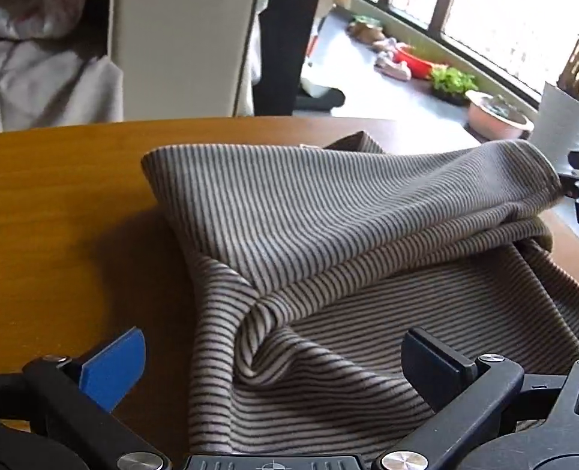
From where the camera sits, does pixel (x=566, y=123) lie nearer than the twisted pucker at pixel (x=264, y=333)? No.
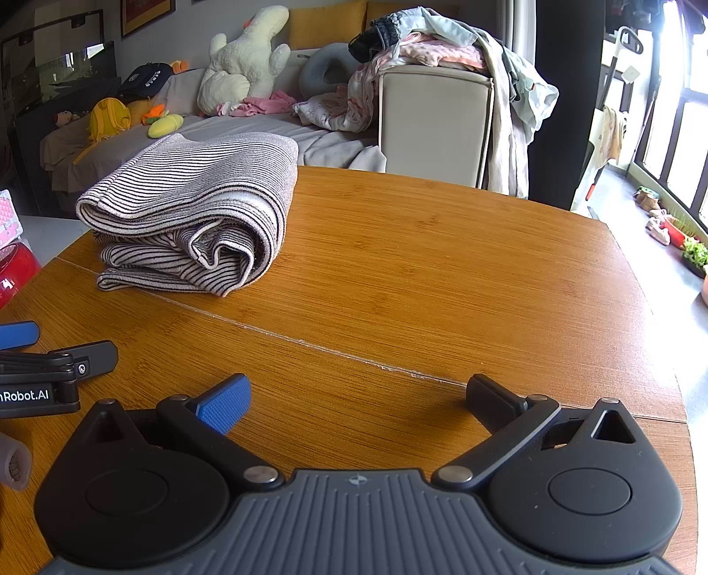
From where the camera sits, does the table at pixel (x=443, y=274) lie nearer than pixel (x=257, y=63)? Yes.
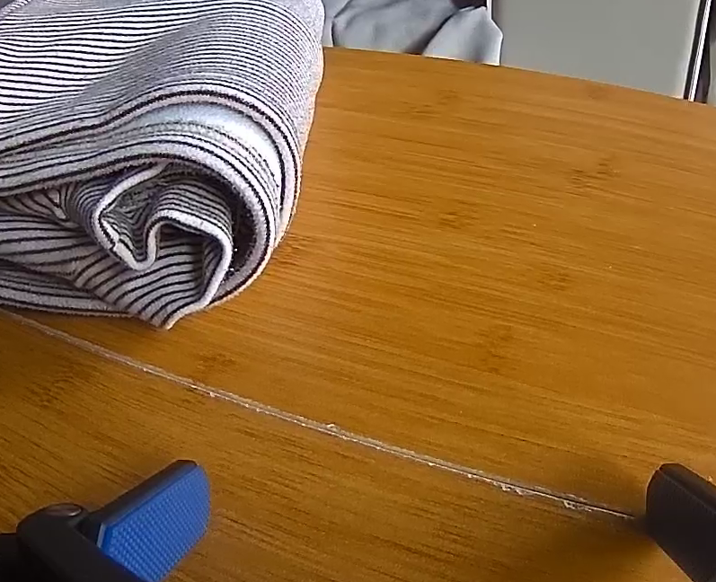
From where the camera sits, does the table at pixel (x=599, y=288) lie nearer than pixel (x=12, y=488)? No.
